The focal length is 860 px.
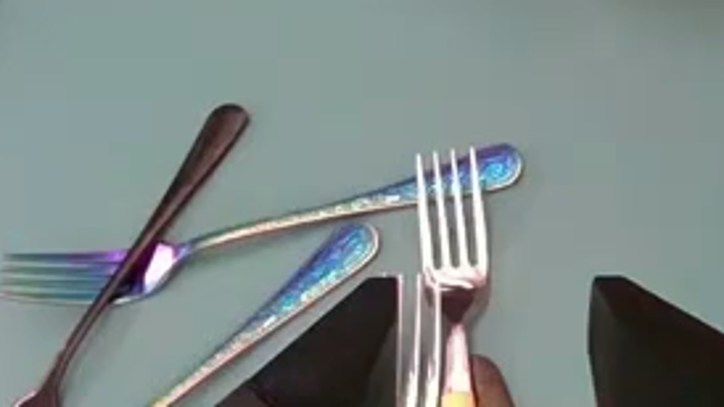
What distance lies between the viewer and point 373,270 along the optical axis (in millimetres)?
316

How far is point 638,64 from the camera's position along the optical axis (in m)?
0.335

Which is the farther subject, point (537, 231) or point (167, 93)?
point (167, 93)

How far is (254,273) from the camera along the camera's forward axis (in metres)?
0.331

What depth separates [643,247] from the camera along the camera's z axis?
0.290 metres

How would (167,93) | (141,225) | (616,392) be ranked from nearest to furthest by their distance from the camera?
(616,392), (141,225), (167,93)

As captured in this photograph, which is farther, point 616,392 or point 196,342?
point 196,342

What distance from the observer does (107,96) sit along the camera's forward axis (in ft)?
1.354

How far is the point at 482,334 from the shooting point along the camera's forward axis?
0.290 metres

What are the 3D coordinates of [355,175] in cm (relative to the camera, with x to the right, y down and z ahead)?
(-0.2, -1.1, 34.4)

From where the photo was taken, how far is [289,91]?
14.97 inches

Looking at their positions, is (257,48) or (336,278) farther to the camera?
(257,48)

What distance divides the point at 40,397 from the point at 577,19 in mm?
260

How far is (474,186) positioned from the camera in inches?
12.71

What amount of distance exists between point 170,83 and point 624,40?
20.8 centimetres

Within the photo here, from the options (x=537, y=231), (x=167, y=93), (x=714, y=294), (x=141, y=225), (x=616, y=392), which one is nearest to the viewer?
(x=616, y=392)

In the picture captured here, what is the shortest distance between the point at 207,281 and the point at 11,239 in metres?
0.101

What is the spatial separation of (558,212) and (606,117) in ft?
0.153

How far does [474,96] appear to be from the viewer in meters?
0.350

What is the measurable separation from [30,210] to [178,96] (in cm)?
8.1

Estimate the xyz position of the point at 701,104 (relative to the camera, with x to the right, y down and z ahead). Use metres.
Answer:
(0.129, -0.038, 0.316)

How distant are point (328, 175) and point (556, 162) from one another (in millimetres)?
91

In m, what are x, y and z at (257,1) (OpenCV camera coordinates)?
(-0.051, -0.100, 0.423)
